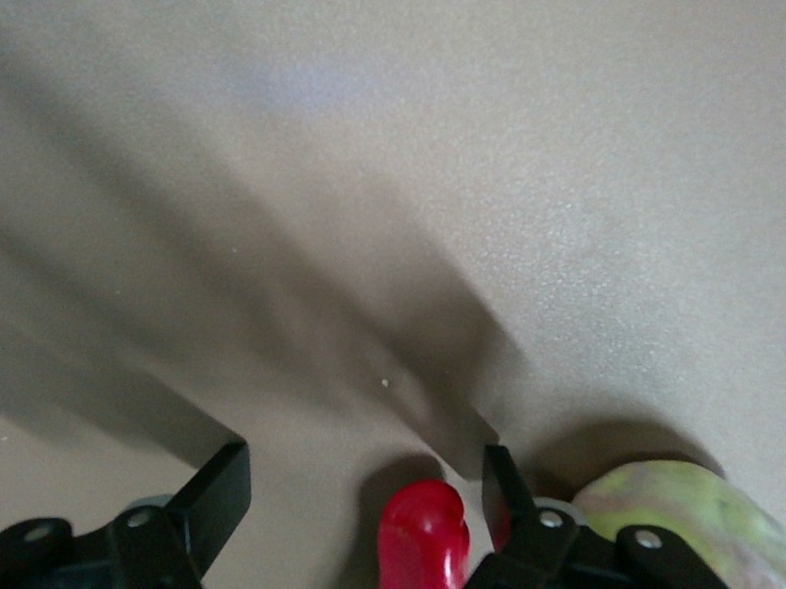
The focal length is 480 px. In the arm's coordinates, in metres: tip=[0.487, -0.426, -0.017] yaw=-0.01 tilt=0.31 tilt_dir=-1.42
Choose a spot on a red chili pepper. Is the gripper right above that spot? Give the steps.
Red chili pepper: at (425, 540)
Going straight down, the gripper lands at: (367, 479)
Offset right in the image ≈ 0.017 m
Offset up in the image ≈ 0.004 m
Image right, in the arm's axes = (cos(yaw), sin(yaw)) = (cos(-0.01), sin(-0.01)) = (1.000, -0.010)
Image up, in the arm's axes = (-sin(yaw), cos(yaw)) = (0.010, 1.000)
Move = offset right × image right + offset up × image up = 0.017 × (1.000, -0.010) + 0.004 × (0.010, 1.000) = (0.017, 0.004) m
Target = tip + move = (0.487, -0.426) + (0.017, 0.004) = (0.504, -0.422) m
Distance to move = √(0.017² + 0.004²) = 0.017 m
Lined up (within 0.02 m)? 0.017 < 0.02, so yes
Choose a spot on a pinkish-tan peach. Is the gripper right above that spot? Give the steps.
Pinkish-tan peach: at (688, 522)
Going straight down, the gripper lands at: (367, 479)
Offset right in the image ≈ 0.085 m
Offset up in the image ≈ 0.019 m, ignoring height (the point only appears below the landing spot because of the viewpoint)
Image right, in the arm's axes = (cos(yaw), sin(yaw)) = (cos(-0.01), sin(-0.01)) = (1.000, -0.010)
Image up, in the arm's axes = (-sin(yaw), cos(yaw)) = (0.010, 1.000)
Move = offset right × image right + offset up × image up = 0.085 × (1.000, -0.010) + 0.019 × (0.010, 1.000) = (0.085, 0.018) m
Target = tip + move = (0.487, -0.426) + (0.085, 0.018) = (0.572, -0.408) m
Distance to move = √(0.085² + 0.018²) = 0.087 m
Lined up (within 0.02 m)? 0.087 ≥ 0.02, so no
